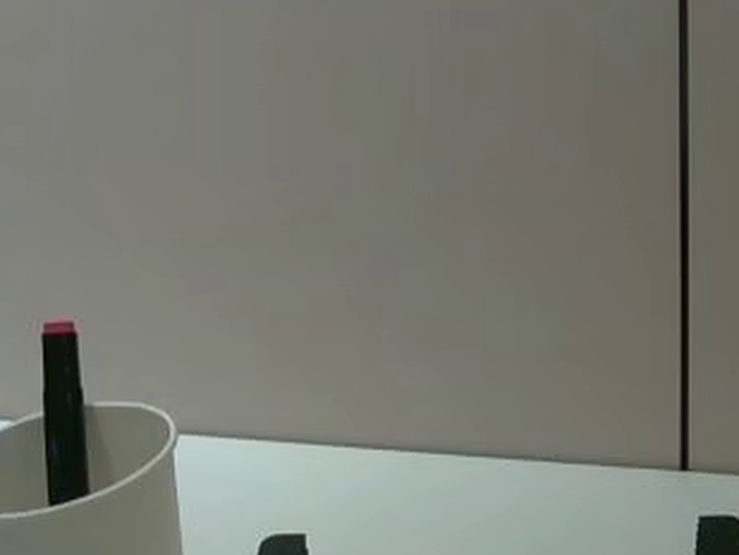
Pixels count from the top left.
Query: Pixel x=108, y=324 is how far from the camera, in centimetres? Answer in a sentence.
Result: The camera is separated from pixel x=108, y=324 by 61.0 centimetres.
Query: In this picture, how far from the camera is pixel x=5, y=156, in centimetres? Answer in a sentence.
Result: From where the picture was taken, pixel x=5, y=156 is about 59.2 centimetres away.
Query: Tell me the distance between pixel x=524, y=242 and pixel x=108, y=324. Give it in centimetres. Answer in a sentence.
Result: As the crow flies, pixel x=524, y=242 to pixel x=108, y=324 is 27.4 centimetres.
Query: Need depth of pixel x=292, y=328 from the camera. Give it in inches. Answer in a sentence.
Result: In camera coordinates, pixel x=292, y=328 has a depth of 22.2 inches.
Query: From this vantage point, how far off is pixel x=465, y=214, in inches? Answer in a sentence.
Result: Pixel x=465, y=214 is at a depth of 19.6 inches.
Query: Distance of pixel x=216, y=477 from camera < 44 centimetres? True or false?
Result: false
